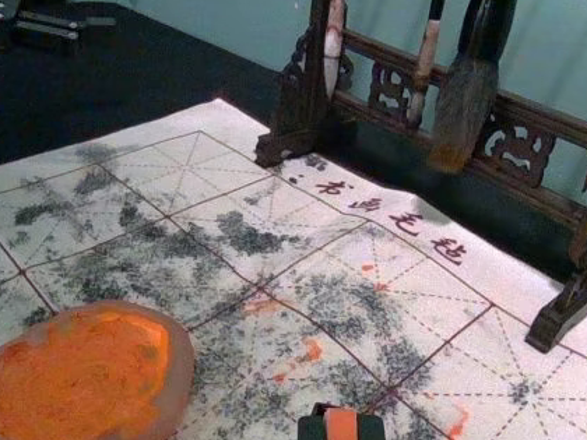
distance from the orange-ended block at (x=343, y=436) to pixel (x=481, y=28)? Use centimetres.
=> 22.8 centimetres.
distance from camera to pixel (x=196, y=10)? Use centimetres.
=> 71.8 centimetres.
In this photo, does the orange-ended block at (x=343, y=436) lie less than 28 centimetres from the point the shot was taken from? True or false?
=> True.
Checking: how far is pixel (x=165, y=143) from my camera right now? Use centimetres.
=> 47.7 centimetres.
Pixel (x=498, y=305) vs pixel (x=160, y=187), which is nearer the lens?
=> Pixel (x=498, y=305).
